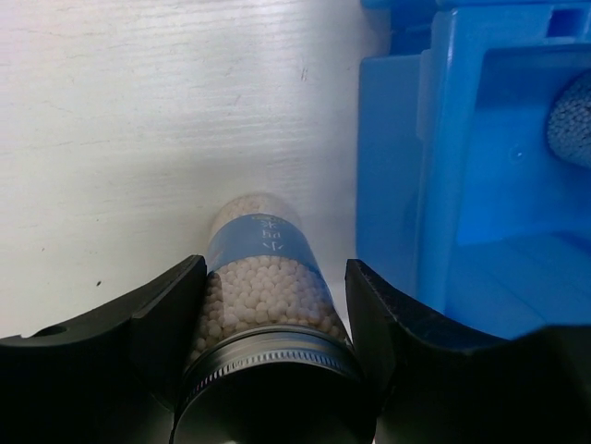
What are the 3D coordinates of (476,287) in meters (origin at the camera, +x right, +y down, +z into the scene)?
(0.115, 0.038, 0.221)

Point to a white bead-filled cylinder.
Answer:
[268,296]

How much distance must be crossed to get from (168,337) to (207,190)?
0.502ft

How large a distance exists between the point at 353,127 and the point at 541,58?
12.1 centimetres

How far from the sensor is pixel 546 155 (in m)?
0.246

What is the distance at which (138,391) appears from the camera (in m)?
0.063

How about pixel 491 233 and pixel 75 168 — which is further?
pixel 491 233

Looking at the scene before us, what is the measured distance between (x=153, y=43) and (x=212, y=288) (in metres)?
0.141

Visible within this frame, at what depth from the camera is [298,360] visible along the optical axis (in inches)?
3.29

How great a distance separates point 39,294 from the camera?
0.766ft

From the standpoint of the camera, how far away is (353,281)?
119 mm

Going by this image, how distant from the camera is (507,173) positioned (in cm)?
24.7

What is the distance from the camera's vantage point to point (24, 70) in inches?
7.18

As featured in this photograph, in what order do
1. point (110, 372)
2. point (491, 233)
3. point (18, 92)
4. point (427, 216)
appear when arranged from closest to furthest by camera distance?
point (110, 372) → point (427, 216) → point (18, 92) → point (491, 233)

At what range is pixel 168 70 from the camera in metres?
0.192

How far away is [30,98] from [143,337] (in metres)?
0.182

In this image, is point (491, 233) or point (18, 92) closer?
point (18, 92)

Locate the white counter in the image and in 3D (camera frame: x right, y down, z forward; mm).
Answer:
(138, 111), at (-82, -63, 198)

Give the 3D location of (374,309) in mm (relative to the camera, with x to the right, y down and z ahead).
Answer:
(21, 21, 90)
